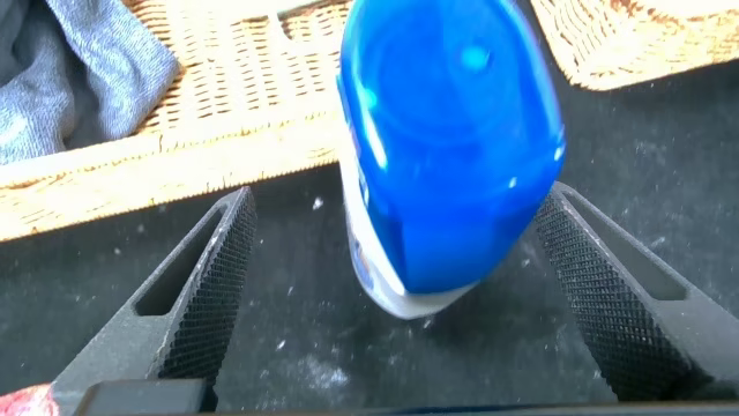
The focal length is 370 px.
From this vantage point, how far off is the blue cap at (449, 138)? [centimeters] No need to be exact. 6 centimeters.
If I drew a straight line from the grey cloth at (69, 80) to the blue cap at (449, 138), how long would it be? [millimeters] 229 millimeters.
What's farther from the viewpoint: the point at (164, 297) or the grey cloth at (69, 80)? The grey cloth at (69, 80).
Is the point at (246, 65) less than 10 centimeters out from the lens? No.
